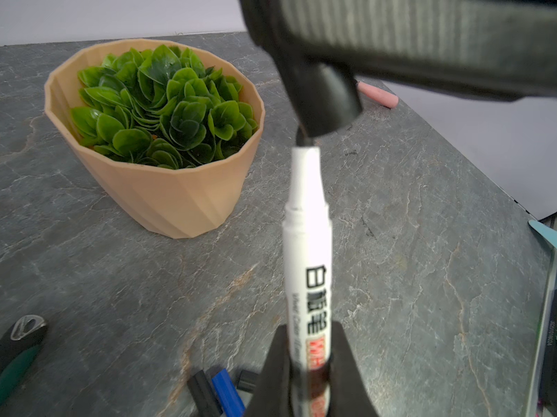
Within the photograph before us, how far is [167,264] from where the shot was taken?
0.240 m

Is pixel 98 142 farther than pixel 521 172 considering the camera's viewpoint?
No

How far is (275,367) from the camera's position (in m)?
0.065

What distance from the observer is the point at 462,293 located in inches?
11.53

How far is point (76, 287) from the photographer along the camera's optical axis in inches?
8.55

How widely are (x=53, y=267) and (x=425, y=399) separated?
36.2 centimetres

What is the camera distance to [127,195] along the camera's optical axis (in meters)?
0.171

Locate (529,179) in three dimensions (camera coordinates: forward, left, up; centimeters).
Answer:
(45.0, -54.6, 6.0)

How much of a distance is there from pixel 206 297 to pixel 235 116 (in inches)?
6.17

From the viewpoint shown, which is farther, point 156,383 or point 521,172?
point 521,172

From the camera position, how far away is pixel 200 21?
0.466 meters

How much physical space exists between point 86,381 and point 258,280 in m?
0.141

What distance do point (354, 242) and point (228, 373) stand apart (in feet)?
0.624

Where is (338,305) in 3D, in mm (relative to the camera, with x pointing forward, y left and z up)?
(253, -67, -100)

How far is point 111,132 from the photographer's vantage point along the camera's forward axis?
17.6 cm

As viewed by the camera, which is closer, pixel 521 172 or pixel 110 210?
pixel 110 210

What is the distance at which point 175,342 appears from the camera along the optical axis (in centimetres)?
21.1
